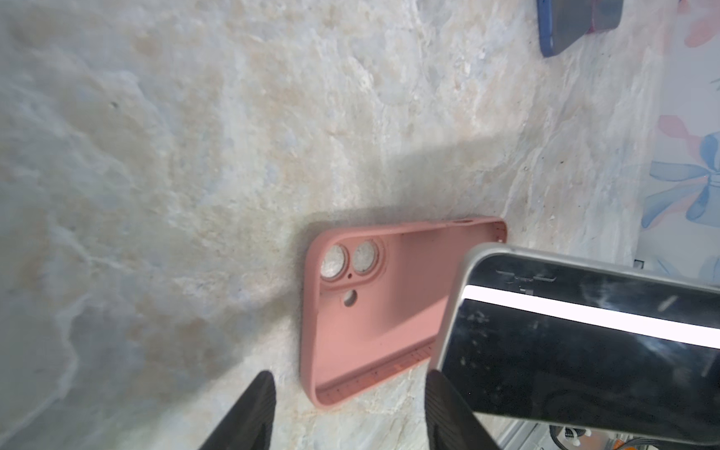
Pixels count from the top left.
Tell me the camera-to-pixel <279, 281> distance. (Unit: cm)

10.9 cm.

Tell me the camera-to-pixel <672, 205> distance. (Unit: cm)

51.5 cm.

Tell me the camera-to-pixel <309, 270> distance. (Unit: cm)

11.2 cm.

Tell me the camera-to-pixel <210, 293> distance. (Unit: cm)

9.4 cm.

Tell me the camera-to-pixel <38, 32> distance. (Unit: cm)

6.3 cm.

